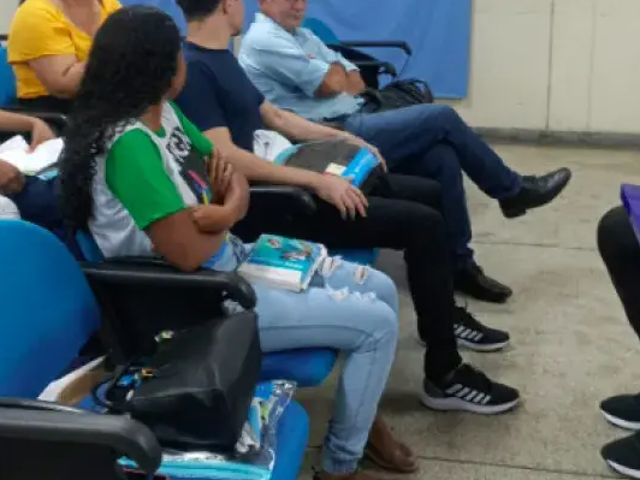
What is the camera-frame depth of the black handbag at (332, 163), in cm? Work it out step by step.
Opposite edges: (294, 145), (380, 174)
Actual size across the line of sight ≈ 24.7 cm
Size in pixels = sqrt((380 - 294)^2 + (174 - 145)^2) = 91 px
Focal length ≈ 830 px
Distance = focal length * actual size / size in pixels = 830 * 24.7 / 91 = 225.3 cm
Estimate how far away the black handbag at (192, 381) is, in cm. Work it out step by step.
Opposite edges: (106, 389), (255, 389)
Actual size across the line of sight ≈ 22.1 cm
Size in pixels = 255 - 106 = 149 px
Distance = focal length * actual size / size in pixels = 830 * 22.1 / 149 = 123.1 cm
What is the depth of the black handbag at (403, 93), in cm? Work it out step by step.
Opposite edges: (364, 99), (430, 88)
Actual size across the line of sight ≈ 26.9 cm
Size in pixels = sqrt((430 - 364)^2 + (99 - 88)^2) = 67 px
Distance = focal length * actual size / size in pixels = 830 * 26.9 / 67 = 333.2 cm
